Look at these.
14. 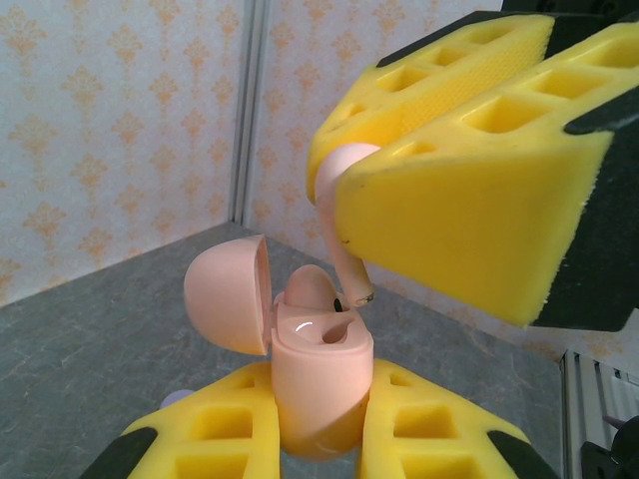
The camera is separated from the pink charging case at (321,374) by 6.7 centimeters.
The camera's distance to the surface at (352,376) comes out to 6.8 centimeters.
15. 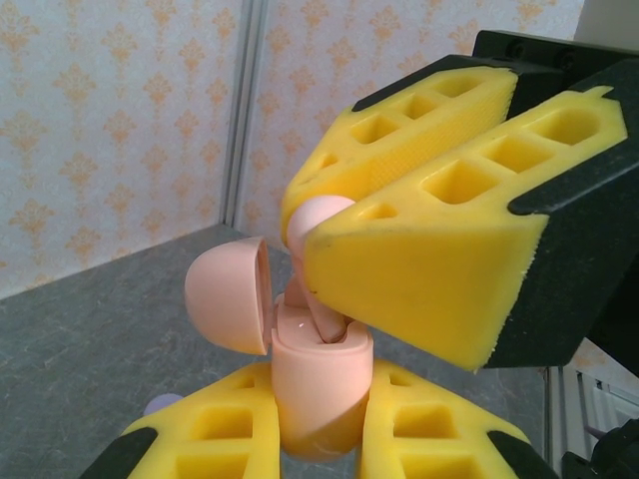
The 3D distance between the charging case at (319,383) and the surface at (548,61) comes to 10.2 centimeters.
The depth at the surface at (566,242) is 6.1 centimeters.
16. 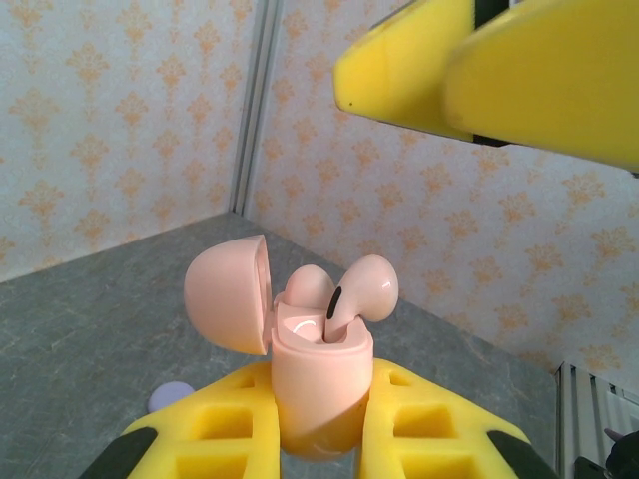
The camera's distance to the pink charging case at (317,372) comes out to 6.9 centimeters.
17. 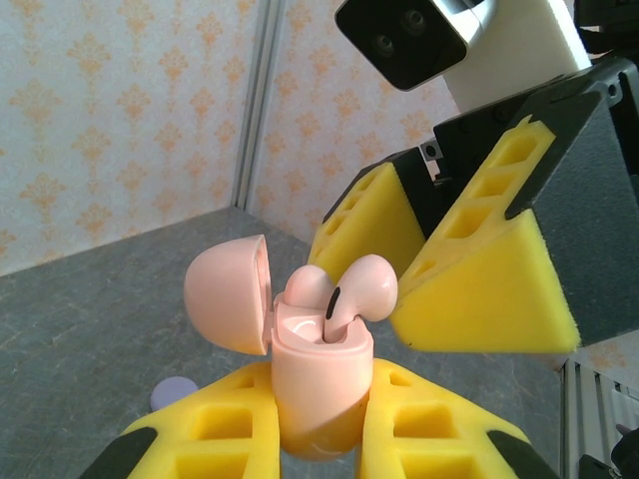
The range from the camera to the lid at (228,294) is 8.0 centimeters.
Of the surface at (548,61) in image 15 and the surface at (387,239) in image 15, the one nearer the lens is the surface at (387,239) in image 15.
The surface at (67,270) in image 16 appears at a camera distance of 58.0 centimeters.
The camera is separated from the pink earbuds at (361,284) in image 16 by 8.5 centimeters.
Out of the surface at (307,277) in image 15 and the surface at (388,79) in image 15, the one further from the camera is the surface at (388,79) in image 15.
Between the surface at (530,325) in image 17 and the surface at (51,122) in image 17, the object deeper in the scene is the surface at (51,122) in image 17.
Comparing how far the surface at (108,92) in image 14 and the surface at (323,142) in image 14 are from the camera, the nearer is the surface at (323,142) in image 14.
